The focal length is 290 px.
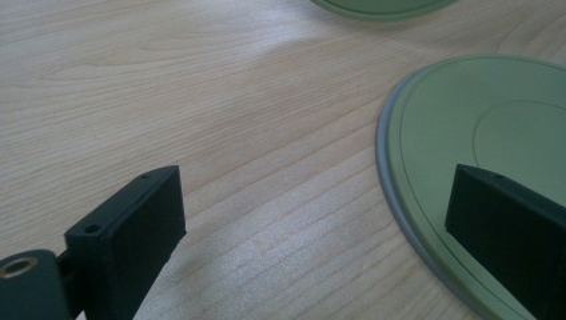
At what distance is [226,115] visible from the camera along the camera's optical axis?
0.150 metres

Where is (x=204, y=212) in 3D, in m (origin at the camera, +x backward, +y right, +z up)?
(-0.122, -0.033, -0.022)

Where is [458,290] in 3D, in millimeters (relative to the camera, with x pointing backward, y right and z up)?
(-109, 66, -49)

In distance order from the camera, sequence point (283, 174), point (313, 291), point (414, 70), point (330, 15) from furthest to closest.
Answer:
point (330, 15)
point (414, 70)
point (283, 174)
point (313, 291)

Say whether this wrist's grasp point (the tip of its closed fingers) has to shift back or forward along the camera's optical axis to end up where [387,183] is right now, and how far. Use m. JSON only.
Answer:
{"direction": "forward", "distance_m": 0.018}

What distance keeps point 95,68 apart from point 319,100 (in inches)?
4.97

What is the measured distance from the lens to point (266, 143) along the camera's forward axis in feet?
0.468

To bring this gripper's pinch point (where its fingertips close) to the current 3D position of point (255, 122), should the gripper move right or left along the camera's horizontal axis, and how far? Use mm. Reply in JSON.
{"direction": "left", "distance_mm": 24}

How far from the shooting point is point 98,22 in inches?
7.15

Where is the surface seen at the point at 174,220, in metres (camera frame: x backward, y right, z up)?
(-0.082, -0.031, -0.017)

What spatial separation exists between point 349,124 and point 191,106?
0.273 ft

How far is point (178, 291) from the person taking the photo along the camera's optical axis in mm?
106

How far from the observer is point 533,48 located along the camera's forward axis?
0.201 m

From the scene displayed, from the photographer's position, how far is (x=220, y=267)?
0.112m

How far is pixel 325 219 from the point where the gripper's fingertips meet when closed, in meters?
0.023

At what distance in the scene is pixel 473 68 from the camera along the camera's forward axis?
0.170 meters

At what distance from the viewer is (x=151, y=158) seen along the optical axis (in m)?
0.134

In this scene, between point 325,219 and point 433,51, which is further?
point 433,51

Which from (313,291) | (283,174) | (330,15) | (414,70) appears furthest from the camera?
(330,15)

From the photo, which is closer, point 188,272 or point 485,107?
point 188,272

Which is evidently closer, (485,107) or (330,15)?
(485,107)

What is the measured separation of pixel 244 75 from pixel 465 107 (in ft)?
0.396

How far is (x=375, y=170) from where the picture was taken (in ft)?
0.457

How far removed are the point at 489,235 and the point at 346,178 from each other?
6.5 centimetres

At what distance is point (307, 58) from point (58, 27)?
0.154 metres

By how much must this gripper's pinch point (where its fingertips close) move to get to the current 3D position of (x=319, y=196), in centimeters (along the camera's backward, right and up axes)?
(-1.6, 0.7, -0.9)

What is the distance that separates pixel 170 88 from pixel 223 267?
9.9 centimetres
